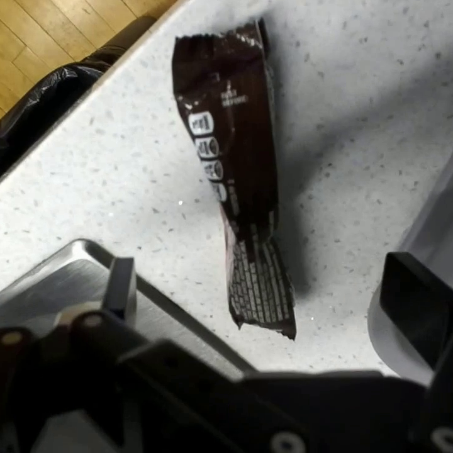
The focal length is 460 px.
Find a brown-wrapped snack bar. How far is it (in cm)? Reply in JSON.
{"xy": [223, 95], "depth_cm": 14.6}
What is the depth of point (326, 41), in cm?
15.8
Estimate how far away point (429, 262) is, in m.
0.202
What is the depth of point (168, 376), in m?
0.086
